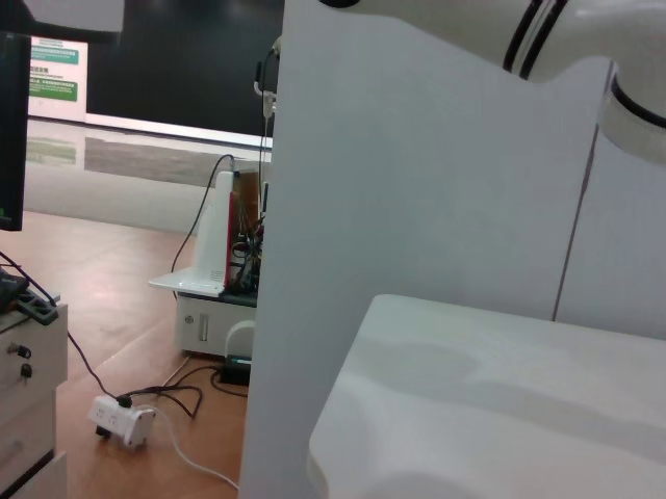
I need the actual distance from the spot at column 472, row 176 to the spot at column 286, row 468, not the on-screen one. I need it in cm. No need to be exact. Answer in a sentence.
A string stretched from the spot at column 472, row 176 to the spot at column 286, row 468 would measure 48 centimetres.
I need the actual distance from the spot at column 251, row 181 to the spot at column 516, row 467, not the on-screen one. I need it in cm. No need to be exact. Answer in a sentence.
A string stretched from the spot at column 251, row 181 to the spot at column 516, row 467 would measure 172 centimetres.
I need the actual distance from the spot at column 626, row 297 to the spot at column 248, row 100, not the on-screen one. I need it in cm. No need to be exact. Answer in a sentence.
A string stretched from the spot at column 626, row 297 to the spot at column 248, row 100 would measure 428 centimetres.
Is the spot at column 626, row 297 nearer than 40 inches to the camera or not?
yep
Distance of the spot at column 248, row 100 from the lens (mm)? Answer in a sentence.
The camera is separated from the spot at column 248, row 100 by 4731 millimetres.
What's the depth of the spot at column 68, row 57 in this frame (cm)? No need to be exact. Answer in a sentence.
From the lens, the spot at column 68, row 57 is about 507 centimetres away.
